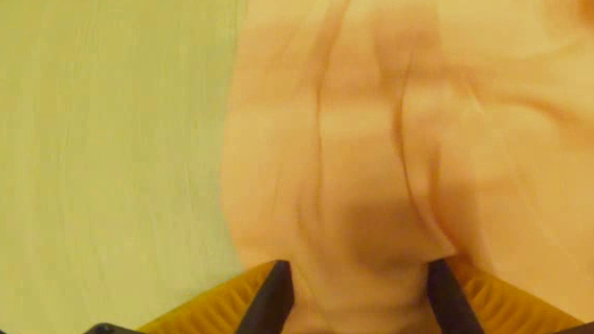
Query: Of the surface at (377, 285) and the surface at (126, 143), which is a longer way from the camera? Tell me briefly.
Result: The farther one is the surface at (126, 143).
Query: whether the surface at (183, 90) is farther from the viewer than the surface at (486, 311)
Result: Yes
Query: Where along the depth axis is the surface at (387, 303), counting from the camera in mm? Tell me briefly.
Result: 152 mm or so.
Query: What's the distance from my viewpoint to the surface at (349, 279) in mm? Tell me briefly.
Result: 158 mm or so.
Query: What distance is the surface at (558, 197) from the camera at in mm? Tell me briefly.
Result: Roughly 138 mm from the viewpoint.
